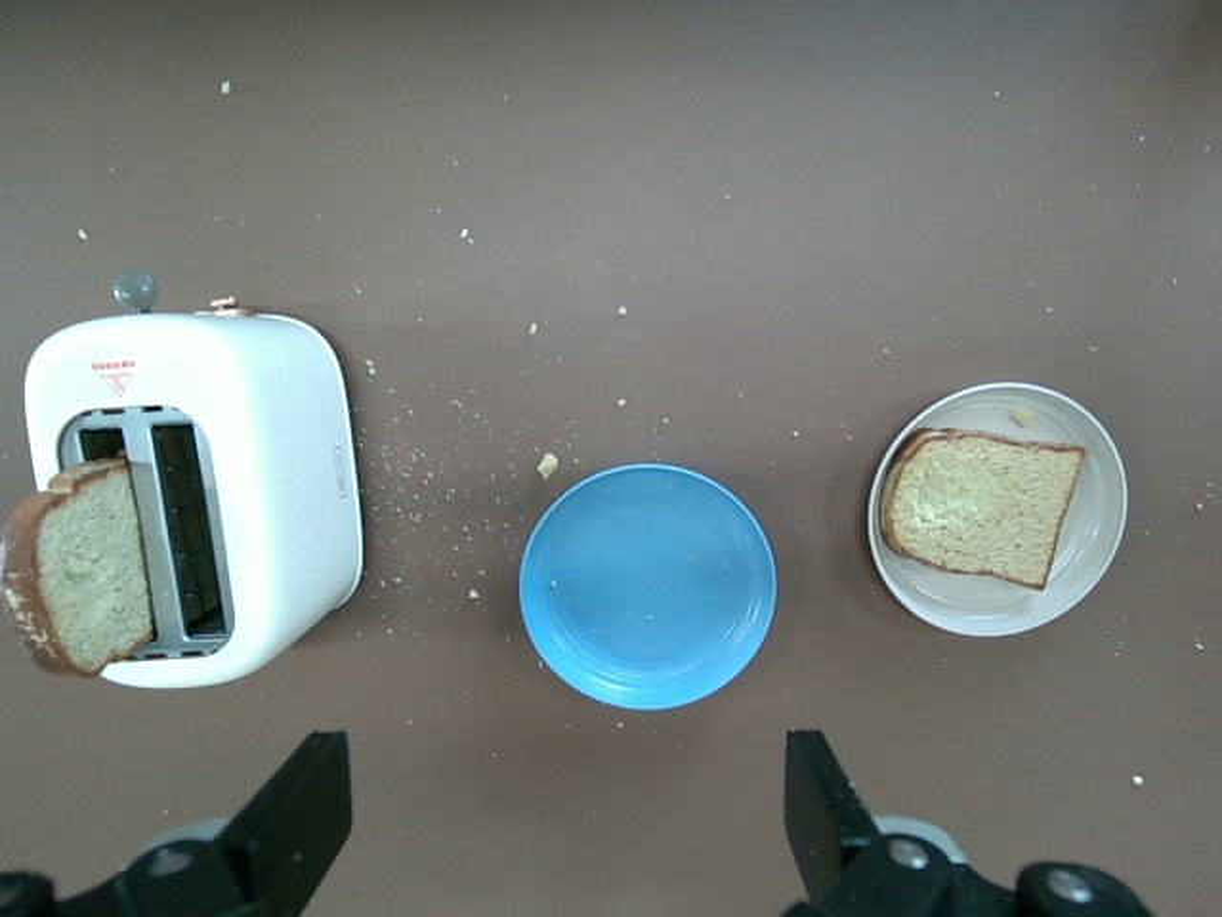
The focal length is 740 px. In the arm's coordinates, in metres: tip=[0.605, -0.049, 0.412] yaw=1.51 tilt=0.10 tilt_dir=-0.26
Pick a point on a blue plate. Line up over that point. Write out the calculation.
Blue plate: at (646, 587)
Going straight down, the gripper lands at: (614, 445)
Gap right in the image ≈ 0.023 m
Gap up in the image ≈ -0.114 m
Image right, in the arm's axes = (cos(yaw), sin(yaw)) = (cos(1.51), sin(1.51)) = (0.061, 0.998)
Image up, in the arm's axes = (-sin(yaw), cos(yaw)) = (-0.998, 0.061)
Move = gap right · image right + gap up · image up = 0.023 · (0.061, 0.998) + (-0.114) · (-0.998, 0.061) = (0.115, 0.016) m
Goal = tip + move = (0.605, -0.049) + (0.115, 0.016) = (0.720, -0.033) m
Length of the move = √(0.115² + 0.016²) = 0.116 m
Lined up before moving (within 0.02 m)? 0.116 ≥ 0.02, so no
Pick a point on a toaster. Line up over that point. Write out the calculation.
Toaster: at (222, 402)
Going straight down, the gripper lands at: (614, 445)
Gap right in the image ≈ -0.215 m
Gap up in the image ≈ 0.054 m
Image right, in the arm's axes = (cos(yaw), sin(yaw)) = (cos(1.51), sin(1.51)) = (0.061, 0.998)
Image up, in the arm's axes = (-sin(yaw), cos(yaw)) = (-0.998, 0.061)
Move = gap right · image right + gap up · image up = -0.215 · (0.061, 0.998) + 0.054 · (-0.998, 0.061) = (-0.067, -0.211) m
Goal = tip + move = (0.605, -0.049) + (-0.067, -0.211) = (0.538, -0.260) m
Length of the move = √((-0.067)² + (-0.211)²) = 0.221 m
Lined up before moving (within 0.02 m)? 0.221 ≥ 0.02, so no
